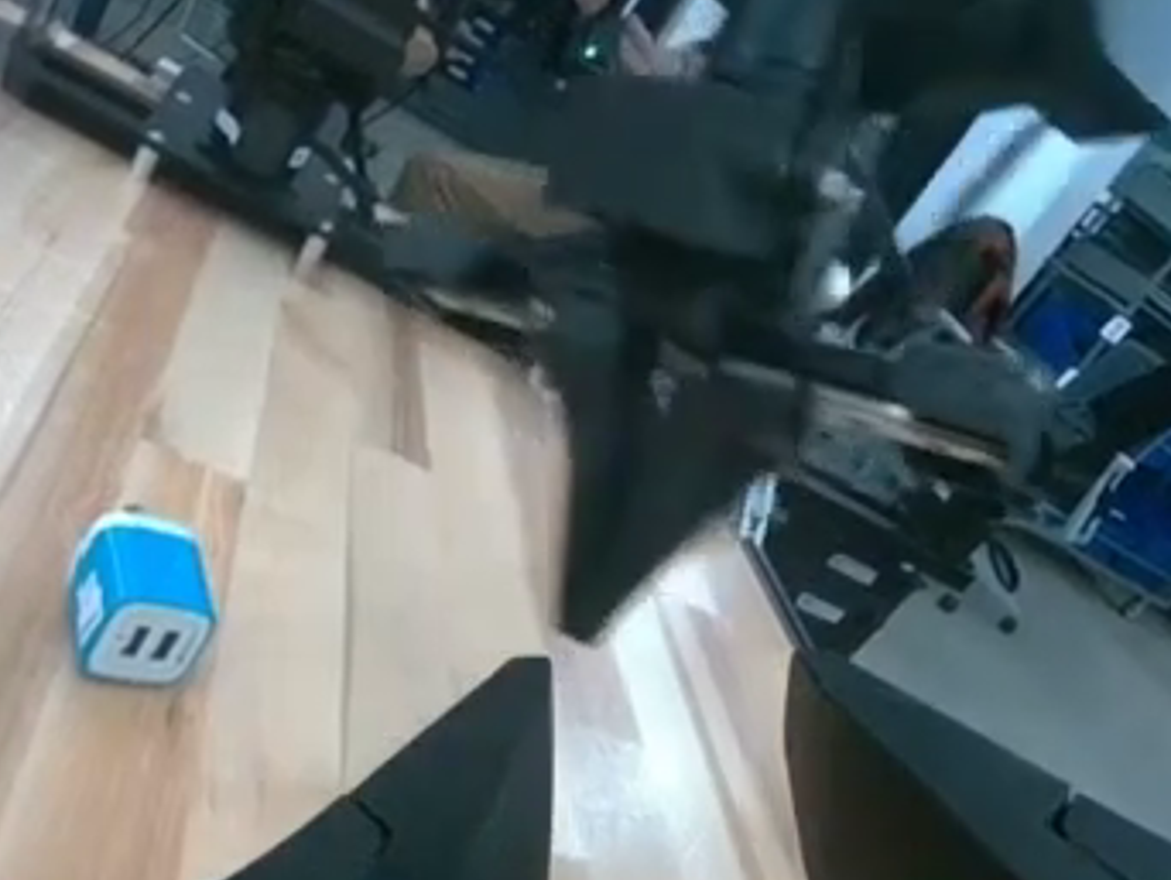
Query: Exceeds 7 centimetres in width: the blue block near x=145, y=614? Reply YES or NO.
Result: NO
